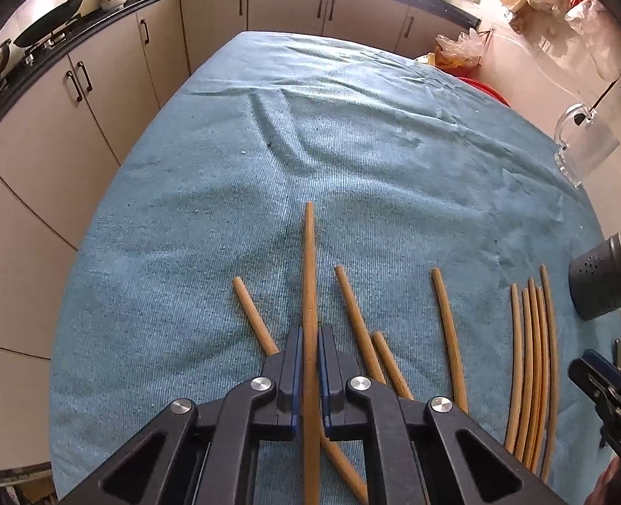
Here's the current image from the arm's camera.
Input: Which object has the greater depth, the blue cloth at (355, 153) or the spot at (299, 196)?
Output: The blue cloth at (355, 153).
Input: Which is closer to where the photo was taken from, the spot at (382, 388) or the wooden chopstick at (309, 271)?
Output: The spot at (382, 388).
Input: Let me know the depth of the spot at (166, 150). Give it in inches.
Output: Approx. 6.5 inches.
